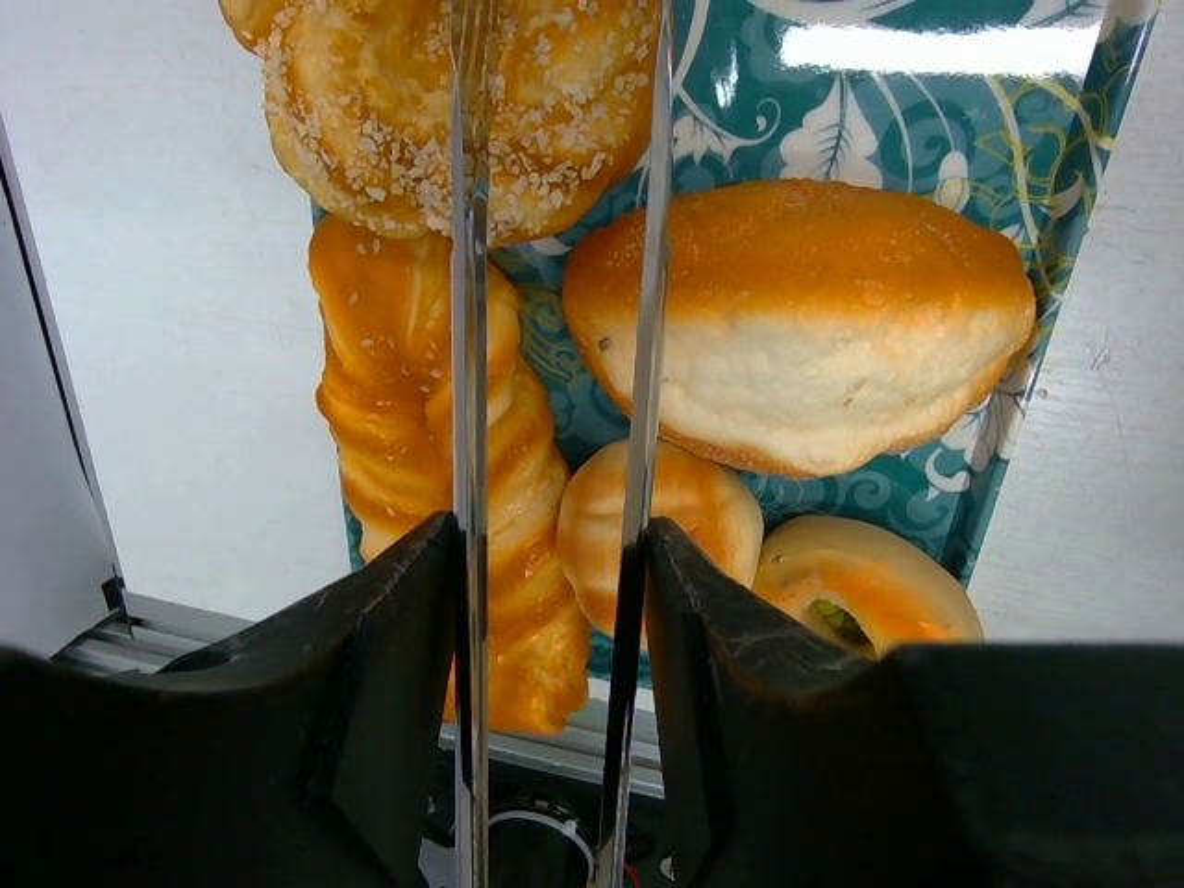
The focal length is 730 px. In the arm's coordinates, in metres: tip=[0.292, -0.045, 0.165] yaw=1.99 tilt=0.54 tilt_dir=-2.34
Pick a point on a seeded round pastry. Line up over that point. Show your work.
Seeded round pastry: at (391, 113)
Going straight down, the gripper lands at: (631, 388)
Offset right in the picture ≈ -0.061 m
Offset up in the picture ≈ 0.083 m
Picture right, in the arm's axes = (cos(yaw), sin(yaw)) = (cos(1.99), sin(1.99)) = (-0.407, 0.913)
Picture up, in the arm's axes = (-sin(yaw), cos(yaw)) = (-0.913, -0.407)
Move = offset right * picture right + offset up * picture up = -0.061 * (-0.407, 0.913) + 0.083 * (-0.913, -0.407) = (-0.051, -0.089) m
Goal = tip + move = (0.292, -0.045) + (-0.051, -0.089) = (0.241, -0.134) m
Distance to move = sqrt((-0.051)^2 + (-0.089)^2) = 0.103 m
Lined up already (within 0.02 m)? 0.103 >= 0.02, so no
